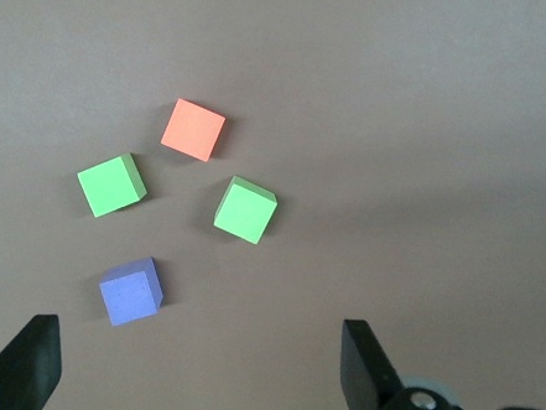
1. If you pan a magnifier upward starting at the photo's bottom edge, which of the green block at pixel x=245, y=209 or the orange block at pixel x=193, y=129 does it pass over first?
The green block
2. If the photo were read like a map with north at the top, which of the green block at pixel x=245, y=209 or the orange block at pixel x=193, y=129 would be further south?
The green block
